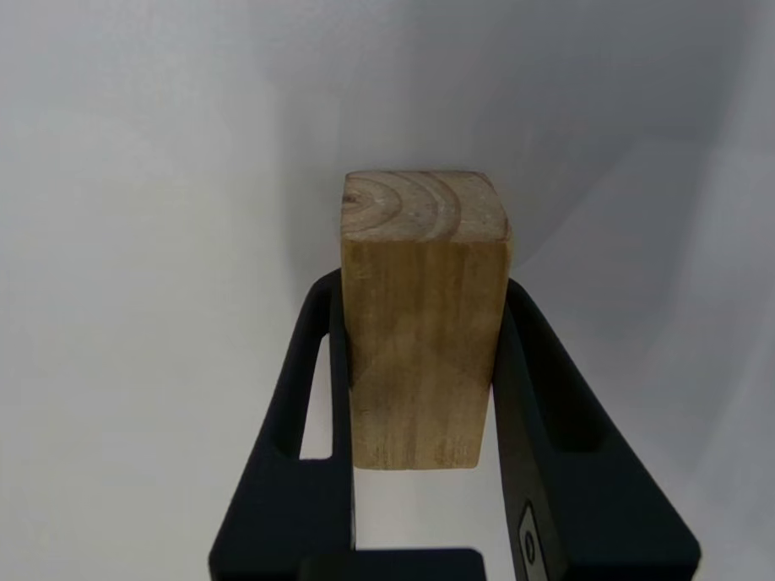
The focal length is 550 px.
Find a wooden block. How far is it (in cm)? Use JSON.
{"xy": [424, 321], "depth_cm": 10.1}
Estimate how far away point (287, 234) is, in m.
0.13
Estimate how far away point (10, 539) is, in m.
0.22
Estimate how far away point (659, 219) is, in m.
0.11
